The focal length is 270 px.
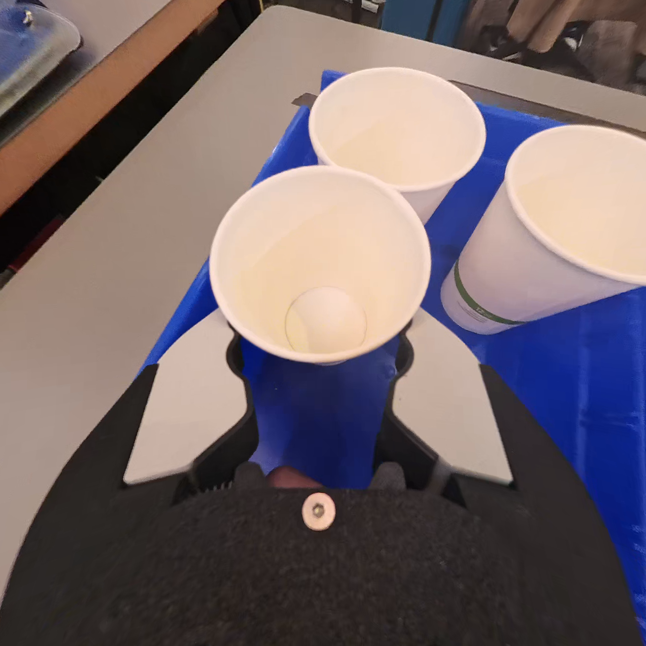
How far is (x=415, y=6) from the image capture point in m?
1.322

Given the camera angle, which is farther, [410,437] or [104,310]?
[104,310]

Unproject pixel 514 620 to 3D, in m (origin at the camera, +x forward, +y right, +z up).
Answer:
(0.038, 0.027, -0.041)

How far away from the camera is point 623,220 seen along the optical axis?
12.4 centimetres

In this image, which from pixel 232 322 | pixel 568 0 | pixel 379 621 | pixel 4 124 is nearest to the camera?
pixel 379 621

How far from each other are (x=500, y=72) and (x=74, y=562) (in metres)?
0.517

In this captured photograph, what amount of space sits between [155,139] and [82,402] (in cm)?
27.1

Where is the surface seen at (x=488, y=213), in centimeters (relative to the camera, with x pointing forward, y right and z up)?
(14.9, 9.1, 6.0)

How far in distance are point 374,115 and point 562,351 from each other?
187 millimetres

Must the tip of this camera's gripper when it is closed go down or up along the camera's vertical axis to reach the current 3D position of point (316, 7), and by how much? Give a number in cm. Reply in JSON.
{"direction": "up", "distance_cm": 199.4}

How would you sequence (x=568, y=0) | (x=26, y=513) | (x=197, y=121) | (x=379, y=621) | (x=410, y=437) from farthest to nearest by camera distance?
(x=568, y=0) → (x=197, y=121) → (x=26, y=513) → (x=410, y=437) → (x=379, y=621)

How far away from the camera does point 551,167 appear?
0.443ft

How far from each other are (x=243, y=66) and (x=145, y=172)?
19.1 cm

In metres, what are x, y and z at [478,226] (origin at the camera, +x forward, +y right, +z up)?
(0.161, 0.092, 0.057)

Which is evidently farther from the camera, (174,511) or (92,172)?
(92,172)

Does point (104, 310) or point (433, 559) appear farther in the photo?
point (104, 310)

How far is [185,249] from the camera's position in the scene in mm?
244

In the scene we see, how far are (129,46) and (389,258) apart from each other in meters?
0.369

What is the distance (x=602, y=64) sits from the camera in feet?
4.888

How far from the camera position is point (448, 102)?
0.148 m

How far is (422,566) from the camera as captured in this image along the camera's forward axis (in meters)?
0.043

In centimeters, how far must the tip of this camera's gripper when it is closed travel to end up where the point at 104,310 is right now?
19.6

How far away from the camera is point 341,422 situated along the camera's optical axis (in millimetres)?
193

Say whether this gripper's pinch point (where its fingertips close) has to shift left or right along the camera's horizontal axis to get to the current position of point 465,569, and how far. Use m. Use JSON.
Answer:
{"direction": "right", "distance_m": 0.023}

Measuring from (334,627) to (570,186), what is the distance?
19.2 centimetres

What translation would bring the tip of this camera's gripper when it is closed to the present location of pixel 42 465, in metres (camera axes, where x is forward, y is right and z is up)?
(0.042, -0.190, -0.107)

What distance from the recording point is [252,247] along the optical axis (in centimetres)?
12.5
